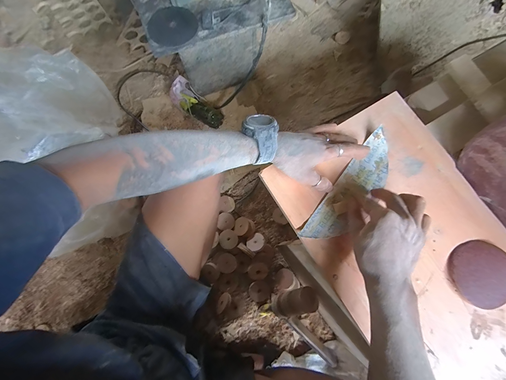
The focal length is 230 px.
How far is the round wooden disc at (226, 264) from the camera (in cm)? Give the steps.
Edges: (226, 252), (226, 273)
True span ≈ 5.6 cm
Apparent span = 273 − 252 = 21 px
Depth = focal length × true span ÷ apparent span = 230 × 5.6 ÷ 21 = 61.3 cm
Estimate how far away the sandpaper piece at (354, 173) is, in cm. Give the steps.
Edges: (382, 127), (300, 237)
True span ≈ 22.0 cm
Apparent span = √((382 − 300)² + (237 − 127)²) = 137 px
Depth = focal length × true span ÷ apparent span = 230 × 22.0 ÷ 137 = 36.9 cm
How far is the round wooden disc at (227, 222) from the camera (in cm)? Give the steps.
Edges: (224, 212), (224, 230)
True span ≈ 5.1 cm
Apparent span = 230 − 212 = 18 px
Depth = focal length × true span ÷ apparent span = 230 × 5.1 ÷ 18 = 65.2 cm
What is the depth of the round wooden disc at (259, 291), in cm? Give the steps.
Edges: (248, 291), (271, 291)
True span ≈ 6.1 cm
Apparent span = 271 − 248 = 23 px
Depth = focal length × true span ÷ apparent span = 230 × 6.1 ÷ 23 = 61.0 cm
